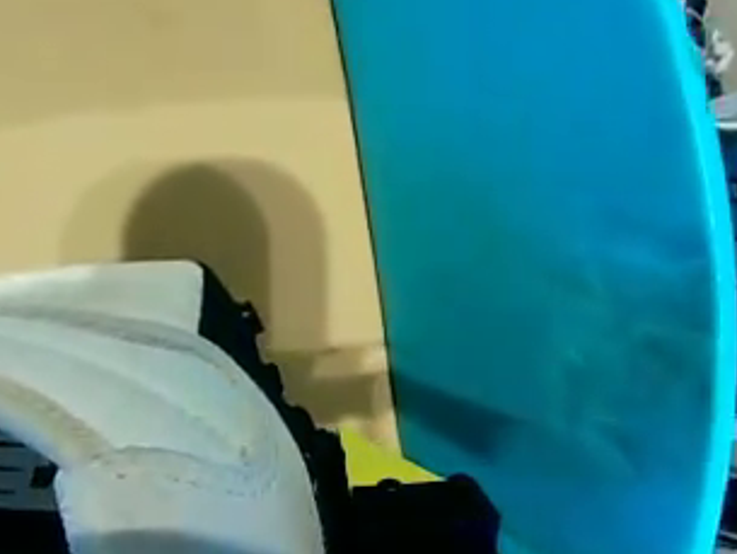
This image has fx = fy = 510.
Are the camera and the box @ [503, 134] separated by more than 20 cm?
no
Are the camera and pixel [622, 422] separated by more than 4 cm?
yes
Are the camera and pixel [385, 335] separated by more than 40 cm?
no
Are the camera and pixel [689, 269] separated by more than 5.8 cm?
yes
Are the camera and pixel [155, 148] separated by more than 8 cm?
yes
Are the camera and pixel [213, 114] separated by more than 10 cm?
yes
